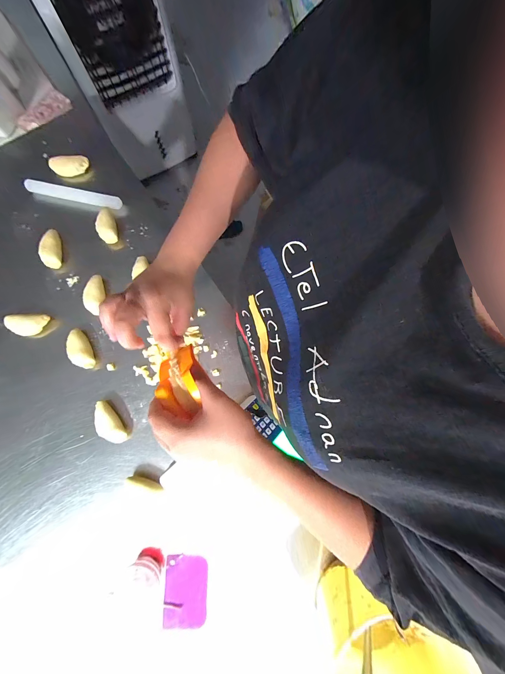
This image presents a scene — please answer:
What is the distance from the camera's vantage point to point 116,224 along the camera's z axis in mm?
574

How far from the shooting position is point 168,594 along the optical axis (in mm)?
445

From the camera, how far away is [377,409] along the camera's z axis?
0.154 metres

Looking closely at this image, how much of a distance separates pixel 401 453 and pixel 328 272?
0.411 feet

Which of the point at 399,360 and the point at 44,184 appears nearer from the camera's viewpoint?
the point at 399,360

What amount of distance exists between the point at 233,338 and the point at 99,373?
0.298m

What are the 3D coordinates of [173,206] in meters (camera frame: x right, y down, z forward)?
(-0.554, -0.919, 1.724)

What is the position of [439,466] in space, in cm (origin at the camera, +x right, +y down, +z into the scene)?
(9.8, 6.8, 12.8)

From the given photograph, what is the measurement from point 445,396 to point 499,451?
29mm

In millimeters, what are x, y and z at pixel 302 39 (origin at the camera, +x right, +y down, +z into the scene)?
(43, -254, 210)

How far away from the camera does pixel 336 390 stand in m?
0.170

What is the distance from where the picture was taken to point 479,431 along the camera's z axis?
11.6cm

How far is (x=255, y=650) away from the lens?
546mm

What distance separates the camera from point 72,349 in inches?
19.96

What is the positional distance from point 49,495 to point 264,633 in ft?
1.875

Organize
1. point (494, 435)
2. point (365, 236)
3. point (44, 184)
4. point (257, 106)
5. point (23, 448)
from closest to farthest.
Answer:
point (494, 435), point (365, 236), point (257, 106), point (23, 448), point (44, 184)

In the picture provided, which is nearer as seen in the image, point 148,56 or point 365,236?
point 365,236

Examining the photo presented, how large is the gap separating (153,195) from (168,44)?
2.298 feet

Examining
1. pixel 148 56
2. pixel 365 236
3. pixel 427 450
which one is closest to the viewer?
pixel 427 450

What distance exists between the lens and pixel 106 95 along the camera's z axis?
42.12 inches

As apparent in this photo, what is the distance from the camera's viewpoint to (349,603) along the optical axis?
1.166 feet

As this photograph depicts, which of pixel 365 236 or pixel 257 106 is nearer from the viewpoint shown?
pixel 365 236

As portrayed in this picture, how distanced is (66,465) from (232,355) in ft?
1.299
